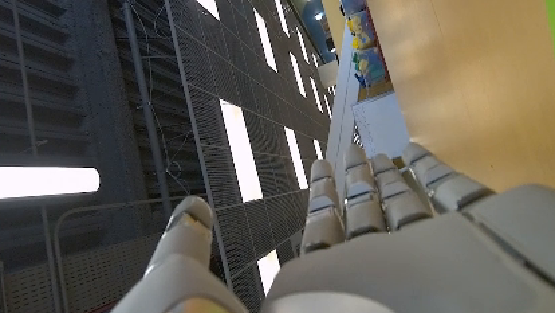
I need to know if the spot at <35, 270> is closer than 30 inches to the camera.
no
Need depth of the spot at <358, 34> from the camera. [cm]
474.5 centimetres
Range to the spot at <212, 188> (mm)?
2786 millimetres
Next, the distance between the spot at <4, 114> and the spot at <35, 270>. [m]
1.230 metres
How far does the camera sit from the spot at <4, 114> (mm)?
2151 millimetres
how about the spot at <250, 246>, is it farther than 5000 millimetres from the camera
no
